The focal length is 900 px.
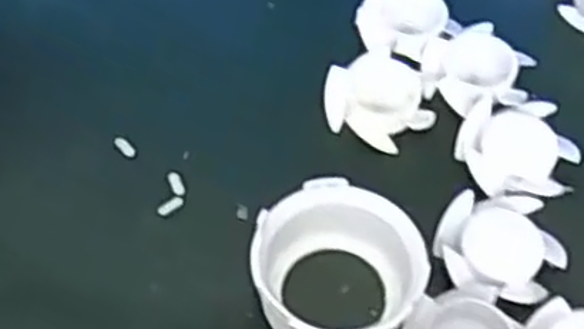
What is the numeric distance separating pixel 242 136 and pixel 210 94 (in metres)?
0.02

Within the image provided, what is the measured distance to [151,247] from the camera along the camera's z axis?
12.38 inches

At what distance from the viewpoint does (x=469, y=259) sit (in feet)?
1.00

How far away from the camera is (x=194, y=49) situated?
366mm

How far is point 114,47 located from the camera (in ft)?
1.18

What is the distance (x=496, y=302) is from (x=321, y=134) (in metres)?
0.09

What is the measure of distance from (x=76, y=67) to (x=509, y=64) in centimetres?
16.8

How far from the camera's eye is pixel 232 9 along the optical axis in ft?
1.26

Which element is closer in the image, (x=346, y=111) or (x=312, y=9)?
(x=346, y=111)

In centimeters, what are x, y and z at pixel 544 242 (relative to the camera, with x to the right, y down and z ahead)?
(8.5, 2.6, 30.6)

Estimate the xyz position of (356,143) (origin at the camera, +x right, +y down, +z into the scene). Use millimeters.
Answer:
(24, -8, 343)

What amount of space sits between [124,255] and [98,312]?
21 mm

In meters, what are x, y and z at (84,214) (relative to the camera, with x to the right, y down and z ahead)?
(-0.073, 0.017, 0.316)

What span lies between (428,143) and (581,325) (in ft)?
0.29

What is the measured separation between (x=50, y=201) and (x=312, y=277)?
0.10 m

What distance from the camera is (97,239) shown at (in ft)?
1.02

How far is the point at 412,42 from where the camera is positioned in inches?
14.00

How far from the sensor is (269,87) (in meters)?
0.36

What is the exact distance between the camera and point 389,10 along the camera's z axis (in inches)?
14.30
